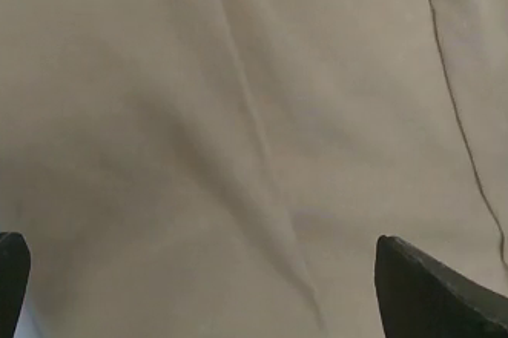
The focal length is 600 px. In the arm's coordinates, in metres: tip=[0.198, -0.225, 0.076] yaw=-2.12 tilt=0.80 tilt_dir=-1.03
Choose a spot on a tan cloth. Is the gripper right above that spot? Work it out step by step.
Tan cloth: at (234, 25)
Where the gripper would land: (123, 192)
Error right in the picture ~ 0.041 m
Error up in the picture ~ 0.057 m
Picture right, in the arm's axes = (cos(yaw), sin(yaw)) = (cos(-2.12), sin(-2.12)) = (-0.522, -0.853)
Picture up, in the arm's axes = (-sin(yaw), cos(yaw)) = (0.853, -0.522)
Move = error right * picture right + error up * picture up = 0.041 * (-0.522, -0.853) + 0.057 * (0.853, -0.522) = (0.027, -0.065) m
Goal = tip + move = (0.198, -0.225) + (0.027, -0.065) = (0.225, -0.290) m
Length of the move = sqrt(0.027**2 + (-0.065)**2) = 0.070 m
Lined up (within 0.02 m)? 0.070 >= 0.02, so no
